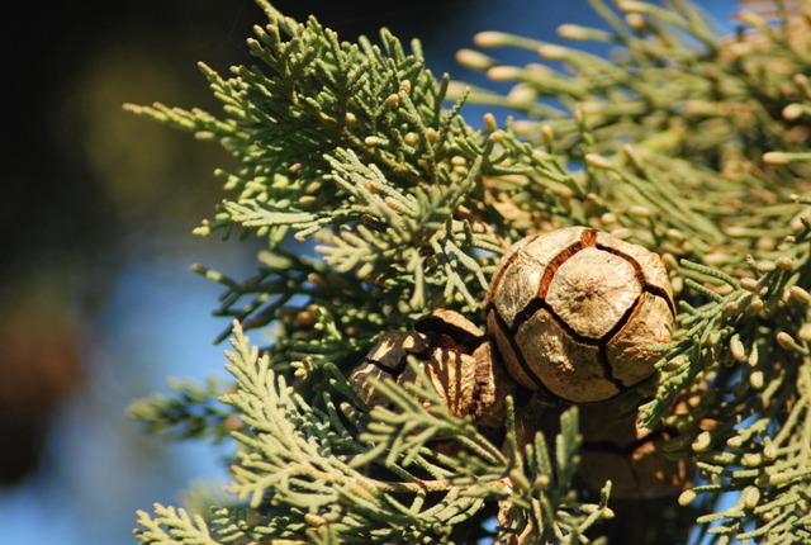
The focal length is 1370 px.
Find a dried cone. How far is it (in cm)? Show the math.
Pixel: (581, 313)
Edge pixels: (488, 306), (673, 321)
Size in the image = sqrt((673 - 488)^2 + (321 - 306)^2) = 186 px
Real size ≈ 2.9 cm
Depth = focal length * real size / size in the image = 1370 * 2.9 / 186 = 21.4 cm
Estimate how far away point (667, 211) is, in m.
0.25
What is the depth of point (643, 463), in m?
0.23
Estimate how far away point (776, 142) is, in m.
0.29
